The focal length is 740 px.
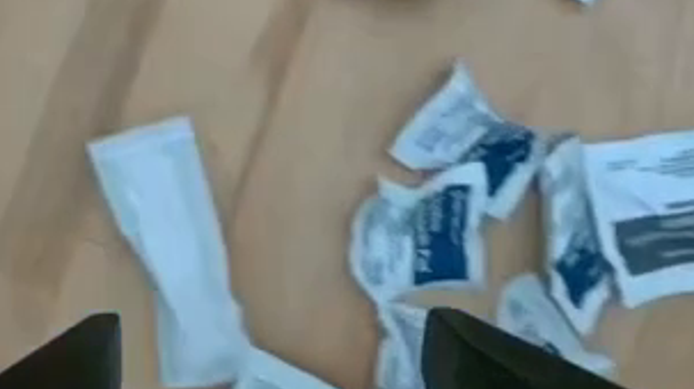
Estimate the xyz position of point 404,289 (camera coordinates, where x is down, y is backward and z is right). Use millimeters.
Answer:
(31, -250, 17)

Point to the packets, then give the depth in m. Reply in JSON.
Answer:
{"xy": [447, 232], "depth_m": 0.253}

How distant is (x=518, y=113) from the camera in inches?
10.30

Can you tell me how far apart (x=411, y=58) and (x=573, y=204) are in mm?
70

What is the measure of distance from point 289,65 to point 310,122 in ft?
0.066

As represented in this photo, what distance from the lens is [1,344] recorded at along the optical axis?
0.227m

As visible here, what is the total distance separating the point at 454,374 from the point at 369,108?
0.161 meters

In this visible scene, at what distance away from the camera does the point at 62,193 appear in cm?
23.2

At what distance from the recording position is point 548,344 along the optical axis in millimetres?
254

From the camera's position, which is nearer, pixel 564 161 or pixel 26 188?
pixel 26 188

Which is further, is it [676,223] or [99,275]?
[676,223]

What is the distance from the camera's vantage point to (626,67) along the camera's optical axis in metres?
0.269

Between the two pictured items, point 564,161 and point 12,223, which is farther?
point 564,161

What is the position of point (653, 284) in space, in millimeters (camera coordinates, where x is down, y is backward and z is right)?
(30, -264, 97)

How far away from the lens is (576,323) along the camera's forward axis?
24.7 cm

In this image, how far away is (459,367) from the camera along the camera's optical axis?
97 millimetres

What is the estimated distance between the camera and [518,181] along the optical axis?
0.843 ft

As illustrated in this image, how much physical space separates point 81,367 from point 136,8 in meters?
0.182
